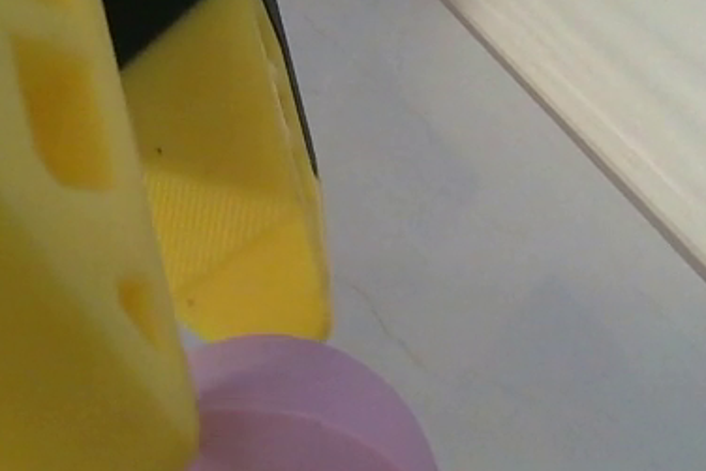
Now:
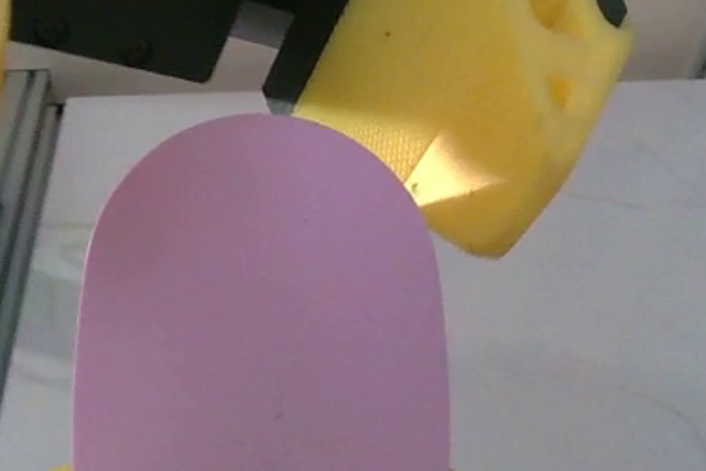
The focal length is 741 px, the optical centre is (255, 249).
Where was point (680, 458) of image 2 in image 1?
[358, 329]
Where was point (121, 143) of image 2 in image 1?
out of view
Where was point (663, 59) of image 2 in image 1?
out of view
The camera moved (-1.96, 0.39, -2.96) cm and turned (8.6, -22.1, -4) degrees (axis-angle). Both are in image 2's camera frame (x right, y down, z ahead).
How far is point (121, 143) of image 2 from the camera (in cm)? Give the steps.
In image 1: out of view, so can't triangulate
Estimated depth ≈ 65.5 cm
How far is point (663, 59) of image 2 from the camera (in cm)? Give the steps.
In image 1: out of view, so can't triangulate
Estimated depth ≈ 80.9 cm
